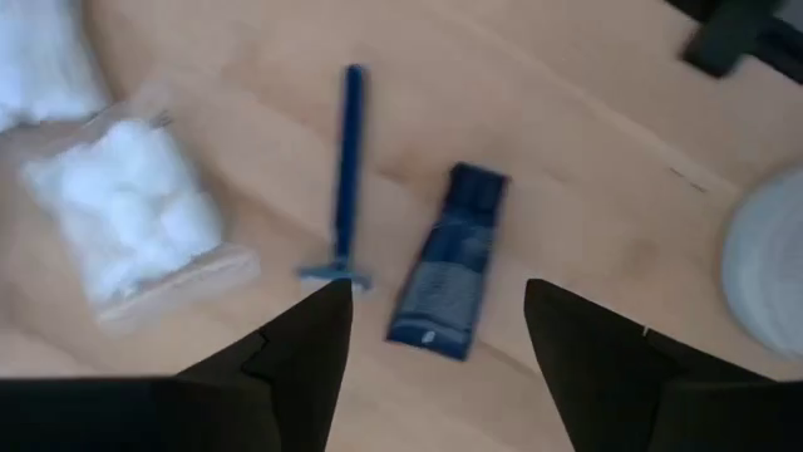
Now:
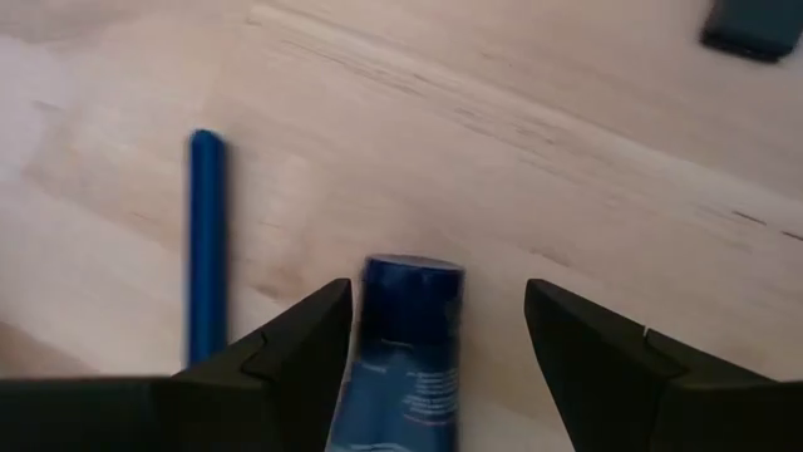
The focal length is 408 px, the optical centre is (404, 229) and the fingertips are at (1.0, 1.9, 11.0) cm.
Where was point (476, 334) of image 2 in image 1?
[504, 215]
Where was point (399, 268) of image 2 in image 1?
[472, 170]
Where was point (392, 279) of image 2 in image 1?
[467, 176]
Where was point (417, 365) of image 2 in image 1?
[477, 223]
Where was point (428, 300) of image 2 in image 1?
[487, 190]
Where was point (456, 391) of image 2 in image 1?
[492, 242]
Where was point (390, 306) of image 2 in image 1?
[465, 191]
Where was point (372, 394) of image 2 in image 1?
[449, 235]
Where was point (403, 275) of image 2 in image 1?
[474, 175]
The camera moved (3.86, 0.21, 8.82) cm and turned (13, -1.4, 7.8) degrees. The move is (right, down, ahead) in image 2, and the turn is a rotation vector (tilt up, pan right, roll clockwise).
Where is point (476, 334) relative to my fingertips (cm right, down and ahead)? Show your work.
Match in image 1: (504, 215)
Lens distortion: small
Corrected for the turn = (504, 215) rotated by (-13, 1.4, -7.8) degrees = (520, 294)
Parallax in x = 520 - 476 = 44 px
Pixels from centre = 520 - 404 = 116 px
Depth = (focal length * move right - pixels from centre * move ahead) / parallax = (408 * 3.86 - 116 * 8.82) / 44 = (1574.88 - 1023.12) / 44 = 551.76 / 44 = 12.5 cm
Right of the camera = (x - centre x) * depth / focal length = (476 - 404) * 12.5 / 408 = 2.2 cm
Down from the camera = (y - centre y) * depth / focal length = (334 - 229) * 12.5 / 408 = 3.2 cm
Offset = (right, down, depth) - fingertips = (2.2, 3.2, 12.5) - (1.0, 1.9, 11.0) = (1.2, 1.3, 1.5) cm
Between the fingers? maybe
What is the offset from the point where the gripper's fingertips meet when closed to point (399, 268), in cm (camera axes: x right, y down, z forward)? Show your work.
Match in image 1: (472, 170)
Lens distortion: small
Corrected for the turn = (472, 170) rotated by (-13, 1.4, -7.8) degrees = (479, 253)
Parallax in x = 479 - 399 = 80 px
Pixels from centre = 479 - 404 = 75 px
Depth = (focal length * move right - pixels from centre * move ahead) / parallax = (408 * 3.86 - 75 * 8.82) / 80 = (1574.88 - 661.5) / 80 = 913.38 / 80 = 11.4 cm
Right of the camera = (x - centre x) * depth / focal length = (399 - 404) * 11.4 / 408 = -0.1 cm
Down from the camera = (y - centre y) * depth / focal length = (268 - 229) * 11.4 / 408 = 1.1 cm
Offset = (right, down, depth) - fingertips = (-0.1, 1.1, 11.4) - (1.0, 1.9, 11.0) = (-1.1, -0.8, 0.4) cm
Between the fingers? maybe
